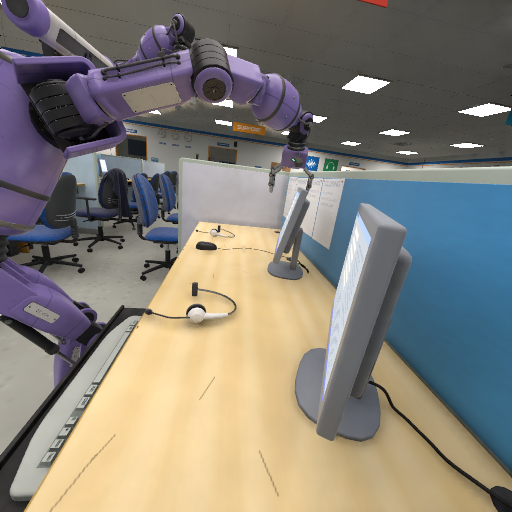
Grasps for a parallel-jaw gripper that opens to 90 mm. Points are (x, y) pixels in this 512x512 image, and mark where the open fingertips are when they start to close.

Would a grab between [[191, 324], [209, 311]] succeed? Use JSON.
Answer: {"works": true}

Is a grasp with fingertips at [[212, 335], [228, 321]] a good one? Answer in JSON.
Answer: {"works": false, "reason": "misses"}

